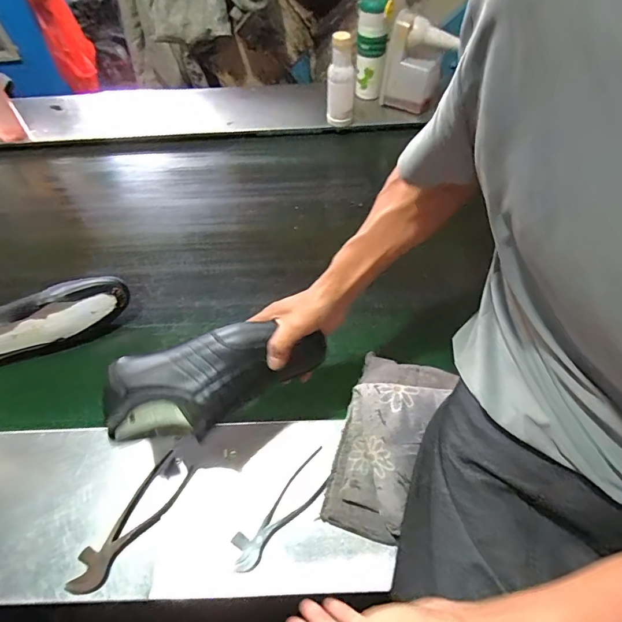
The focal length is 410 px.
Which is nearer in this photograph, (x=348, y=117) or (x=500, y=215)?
(x=500, y=215)

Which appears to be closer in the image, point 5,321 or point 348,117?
point 5,321

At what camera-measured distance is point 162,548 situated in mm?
542

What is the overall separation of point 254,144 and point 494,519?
0.972 metres

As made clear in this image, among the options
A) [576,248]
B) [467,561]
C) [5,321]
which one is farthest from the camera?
[5,321]

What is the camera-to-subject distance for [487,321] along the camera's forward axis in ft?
1.396

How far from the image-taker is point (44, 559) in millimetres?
541

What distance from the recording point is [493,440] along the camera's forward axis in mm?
416

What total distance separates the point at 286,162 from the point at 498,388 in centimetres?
80.5

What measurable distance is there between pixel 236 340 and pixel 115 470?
0.933 ft

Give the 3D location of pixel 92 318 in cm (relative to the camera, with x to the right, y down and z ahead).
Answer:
(-39.2, 1.4, 73.1)

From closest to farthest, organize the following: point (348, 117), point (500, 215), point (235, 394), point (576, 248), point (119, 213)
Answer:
point (576, 248) → point (500, 215) → point (235, 394) → point (119, 213) → point (348, 117)

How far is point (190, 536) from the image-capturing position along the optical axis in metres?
0.550

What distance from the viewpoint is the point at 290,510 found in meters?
0.556

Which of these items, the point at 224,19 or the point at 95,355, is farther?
the point at 224,19

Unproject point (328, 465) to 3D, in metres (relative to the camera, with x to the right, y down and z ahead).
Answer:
(0.024, 0.222, 0.586)

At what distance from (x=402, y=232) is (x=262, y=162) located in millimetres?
639

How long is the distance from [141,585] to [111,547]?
0.211 ft

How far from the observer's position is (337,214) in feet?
2.979

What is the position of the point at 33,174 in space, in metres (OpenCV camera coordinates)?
(-0.702, -0.344, 1.032)

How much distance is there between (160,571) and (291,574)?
168 millimetres

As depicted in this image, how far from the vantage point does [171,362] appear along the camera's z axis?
1.710ft

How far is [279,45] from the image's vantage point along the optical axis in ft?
4.565
